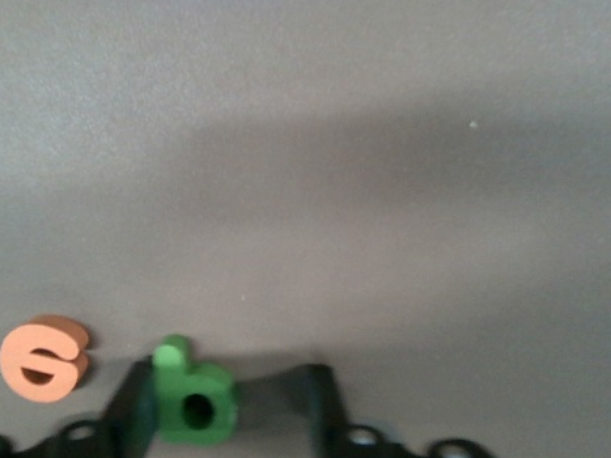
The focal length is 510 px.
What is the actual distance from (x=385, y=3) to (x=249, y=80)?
0.042 metres

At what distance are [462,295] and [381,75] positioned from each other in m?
0.067

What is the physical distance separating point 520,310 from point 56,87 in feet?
0.487

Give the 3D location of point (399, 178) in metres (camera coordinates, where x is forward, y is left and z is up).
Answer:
(0.144, -0.026, 0.014)

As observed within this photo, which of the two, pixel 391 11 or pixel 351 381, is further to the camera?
pixel 351 381

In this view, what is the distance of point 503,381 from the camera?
15.6cm

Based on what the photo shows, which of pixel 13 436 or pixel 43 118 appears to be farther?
pixel 13 436

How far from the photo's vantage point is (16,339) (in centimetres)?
14.6

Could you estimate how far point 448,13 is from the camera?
13.5cm

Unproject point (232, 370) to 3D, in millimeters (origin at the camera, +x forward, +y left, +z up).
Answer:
(156, 23, -44)

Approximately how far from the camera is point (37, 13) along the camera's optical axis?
0.134 meters

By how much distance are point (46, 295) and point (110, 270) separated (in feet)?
0.075

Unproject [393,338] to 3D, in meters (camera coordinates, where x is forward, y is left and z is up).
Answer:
(0.154, -0.026, -0.032)

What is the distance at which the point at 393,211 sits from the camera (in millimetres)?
146

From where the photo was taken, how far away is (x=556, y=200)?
0.145 m

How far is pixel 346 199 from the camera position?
0.476ft

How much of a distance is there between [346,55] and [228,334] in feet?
0.288

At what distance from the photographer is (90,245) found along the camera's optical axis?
0.148 metres

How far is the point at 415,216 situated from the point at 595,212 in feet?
0.162

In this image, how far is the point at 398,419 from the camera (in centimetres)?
15.9

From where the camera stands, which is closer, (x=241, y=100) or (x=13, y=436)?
(x=241, y=100)
